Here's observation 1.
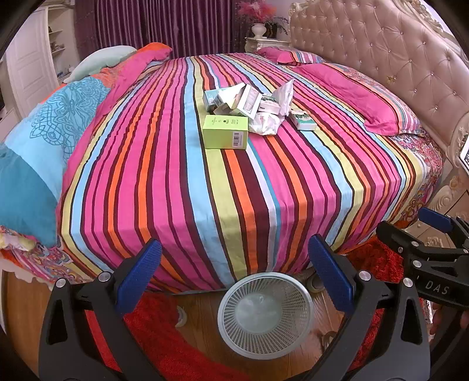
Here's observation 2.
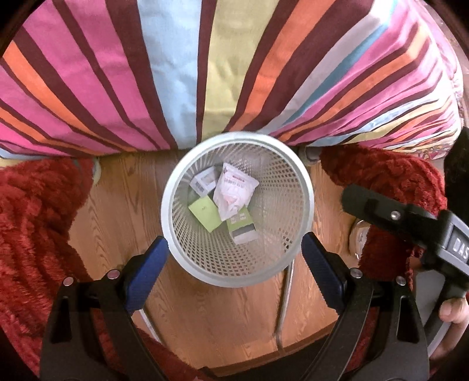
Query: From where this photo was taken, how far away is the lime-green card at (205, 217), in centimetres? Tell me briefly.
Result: 40.9cm or so.
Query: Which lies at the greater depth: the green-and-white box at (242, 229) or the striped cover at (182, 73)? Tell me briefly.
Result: The green-and-white box is farther.
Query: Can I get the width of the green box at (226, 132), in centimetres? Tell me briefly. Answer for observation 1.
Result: 8.6cm
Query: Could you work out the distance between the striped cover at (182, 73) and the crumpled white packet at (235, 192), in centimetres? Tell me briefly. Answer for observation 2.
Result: I get 29.0cm.
